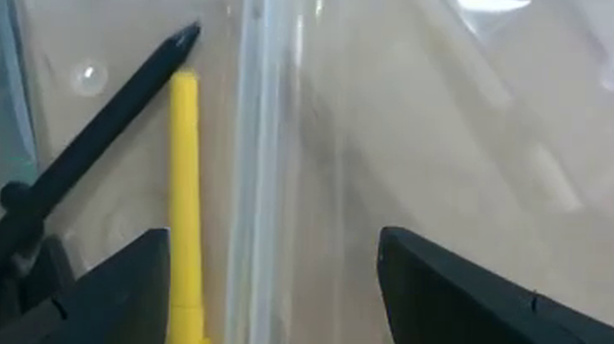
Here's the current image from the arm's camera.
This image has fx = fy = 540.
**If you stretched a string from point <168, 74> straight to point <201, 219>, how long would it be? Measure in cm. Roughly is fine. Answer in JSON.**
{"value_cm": 5}

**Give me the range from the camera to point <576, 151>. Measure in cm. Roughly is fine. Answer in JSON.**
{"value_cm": 20}

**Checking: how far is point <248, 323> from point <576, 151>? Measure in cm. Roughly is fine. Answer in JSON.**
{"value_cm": 12}

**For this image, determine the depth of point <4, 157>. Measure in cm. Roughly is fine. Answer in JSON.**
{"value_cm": 17}

